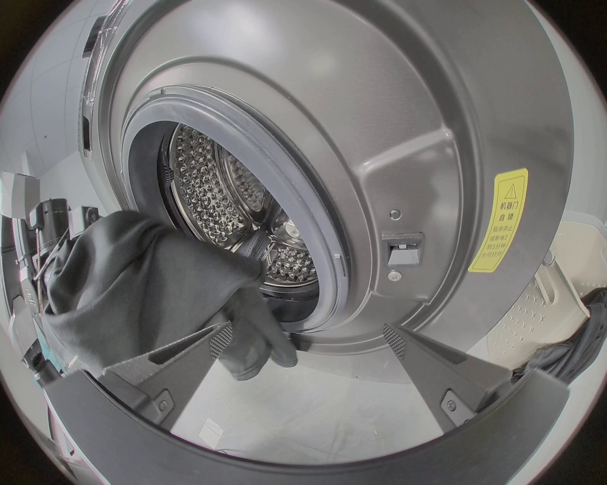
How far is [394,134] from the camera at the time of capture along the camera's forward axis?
0.049 metres

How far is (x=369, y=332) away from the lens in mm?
150

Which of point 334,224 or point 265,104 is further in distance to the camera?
point 334,224

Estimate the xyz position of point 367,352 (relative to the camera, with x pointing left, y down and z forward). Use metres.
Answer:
(-0.080, 0.139, 0.176)

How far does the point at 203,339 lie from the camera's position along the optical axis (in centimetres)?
6.5

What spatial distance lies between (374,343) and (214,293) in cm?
17.4

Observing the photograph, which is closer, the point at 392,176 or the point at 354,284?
the point at 392,176

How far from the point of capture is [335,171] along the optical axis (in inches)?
2.74

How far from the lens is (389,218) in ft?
0.240

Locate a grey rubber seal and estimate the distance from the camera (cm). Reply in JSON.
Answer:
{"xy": [316, 209], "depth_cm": 8.2}

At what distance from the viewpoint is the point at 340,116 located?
2.09 inches

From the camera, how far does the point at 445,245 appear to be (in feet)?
0.215

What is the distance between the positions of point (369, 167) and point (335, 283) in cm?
8.0

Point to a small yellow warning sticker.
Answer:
(500, 221)

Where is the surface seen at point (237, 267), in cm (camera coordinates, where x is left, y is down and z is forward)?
(5.3, 2.1, 12.7)

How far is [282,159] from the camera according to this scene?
0.070 m

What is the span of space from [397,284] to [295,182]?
87mm

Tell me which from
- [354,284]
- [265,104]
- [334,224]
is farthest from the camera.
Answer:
[354,284]

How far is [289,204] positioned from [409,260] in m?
0.073
